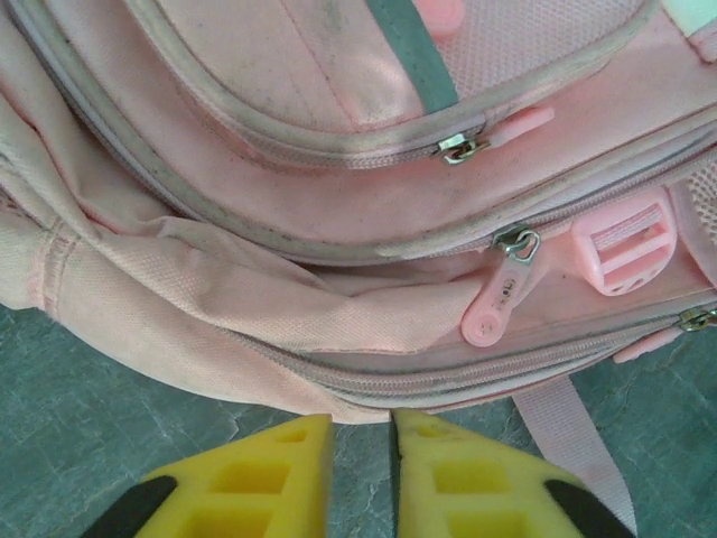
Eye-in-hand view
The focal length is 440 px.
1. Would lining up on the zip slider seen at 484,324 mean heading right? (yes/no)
yes
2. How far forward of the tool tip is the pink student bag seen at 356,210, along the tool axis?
approximately 0.047 m
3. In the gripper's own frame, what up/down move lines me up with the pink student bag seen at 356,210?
0.034 m up
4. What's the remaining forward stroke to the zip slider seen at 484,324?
approximately 0.048 m
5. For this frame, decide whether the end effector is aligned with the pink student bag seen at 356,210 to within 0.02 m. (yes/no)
no
